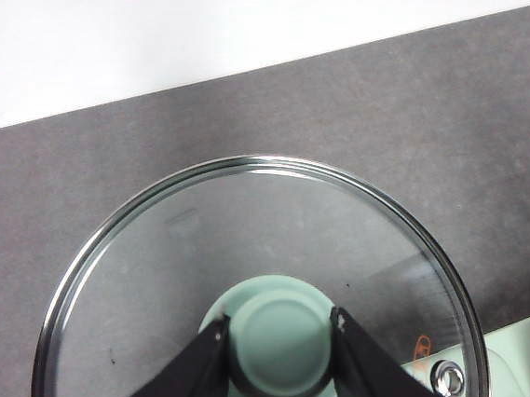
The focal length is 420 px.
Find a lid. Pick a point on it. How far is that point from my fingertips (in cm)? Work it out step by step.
Where the fingertips would meet: pixel (284, 325), depth ~ 12.3 cm
Lid: pixel (99, 335), depth ~ 15.2 cm
Forward = object depth - fingertip depth = 15.2 - 12.3 = 2.9 cm
Right of the fingertips ~ -6.6 cm
Down from the fingertips ~ 1.0 cm
Total distance = sqrt(forward**2 + right**2 + down**2) = sqrt(2.9**2 + (-6.6)**2 + 1.0**2) = 7.3 cm
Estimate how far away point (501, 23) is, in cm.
57.9
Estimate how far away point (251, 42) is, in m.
0.483
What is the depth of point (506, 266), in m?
0.439
